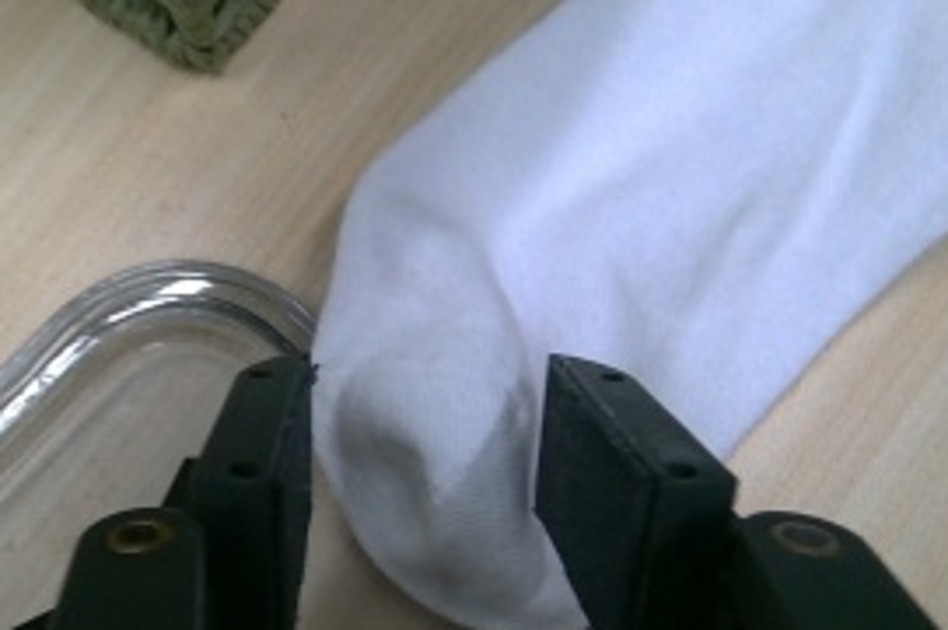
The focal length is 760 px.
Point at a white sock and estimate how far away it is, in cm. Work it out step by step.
Location: (669, 190)
Opposite edges: (515, 44), (814, 353)
Size in the image = √((814 − 515)² + (353 − 44)²) = 430 px
True size ≈ 7.7 cm
Distance = focal length × true size ÷ size in the image = 760 × 7.7 ÷ 430 = 13.6 cm
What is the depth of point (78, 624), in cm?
6.0
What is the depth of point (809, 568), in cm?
6.7
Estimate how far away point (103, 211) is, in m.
0.137
